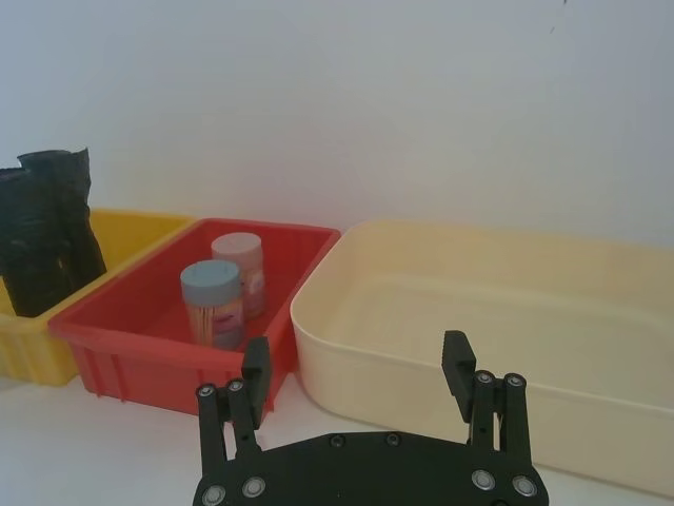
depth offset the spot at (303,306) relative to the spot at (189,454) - 5.0 cm
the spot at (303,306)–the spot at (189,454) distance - 14.2 cm
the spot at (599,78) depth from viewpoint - 39.5 cm
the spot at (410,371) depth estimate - 28.0 cm
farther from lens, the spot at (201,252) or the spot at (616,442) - the spot at (201,252)
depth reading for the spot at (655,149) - 40.8 cm
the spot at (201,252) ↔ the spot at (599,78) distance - 46.8 cm
